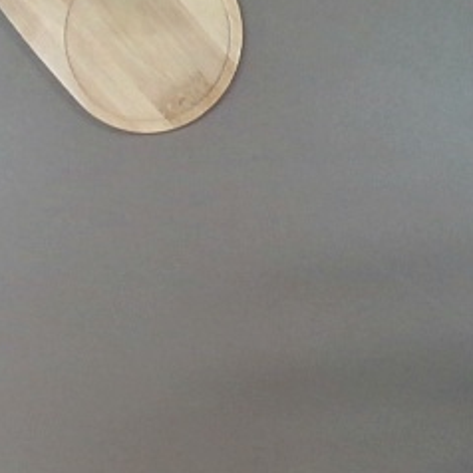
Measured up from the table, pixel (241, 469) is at 0.0 inches.
